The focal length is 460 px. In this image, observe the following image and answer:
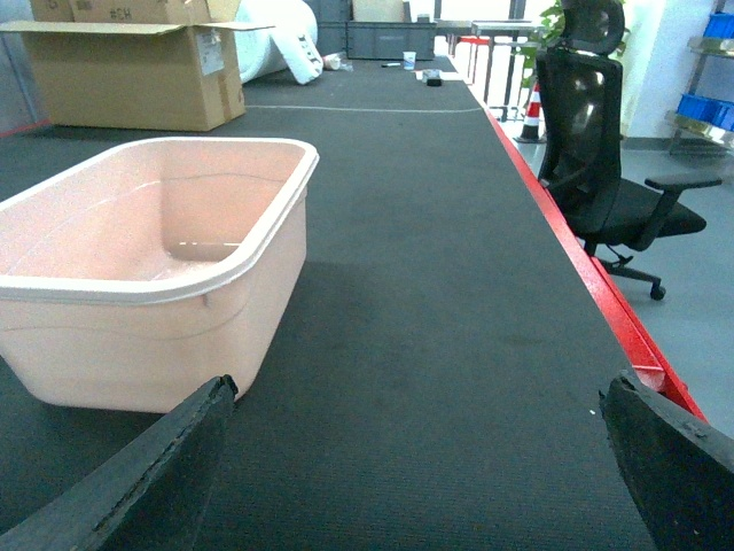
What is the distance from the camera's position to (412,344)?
0.456 metres

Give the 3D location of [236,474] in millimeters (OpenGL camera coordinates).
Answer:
(-100, -138, -336)

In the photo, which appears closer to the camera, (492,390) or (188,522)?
(188,522)

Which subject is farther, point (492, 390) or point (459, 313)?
point (459, 313)

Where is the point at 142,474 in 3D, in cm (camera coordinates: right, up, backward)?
(-3.6, -3.0, -7.2)

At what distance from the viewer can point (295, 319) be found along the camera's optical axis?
1.608 feet

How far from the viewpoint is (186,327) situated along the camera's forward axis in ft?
0.975

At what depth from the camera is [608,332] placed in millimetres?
473

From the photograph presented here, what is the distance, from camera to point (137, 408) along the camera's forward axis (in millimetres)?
361

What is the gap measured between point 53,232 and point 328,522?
34.8cm

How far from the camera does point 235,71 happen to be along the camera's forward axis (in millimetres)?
1322

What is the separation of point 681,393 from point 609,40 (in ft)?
4.328

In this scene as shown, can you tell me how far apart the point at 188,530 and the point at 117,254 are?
0.490 meters

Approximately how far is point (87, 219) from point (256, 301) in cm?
23.0

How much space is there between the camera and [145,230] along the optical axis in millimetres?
548

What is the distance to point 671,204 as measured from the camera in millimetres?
1528

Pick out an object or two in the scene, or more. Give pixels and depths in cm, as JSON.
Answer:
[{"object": "black office chair", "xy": [602, 150], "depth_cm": 149.7}]

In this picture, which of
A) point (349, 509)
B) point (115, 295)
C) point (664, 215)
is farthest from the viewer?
point (664, 215)
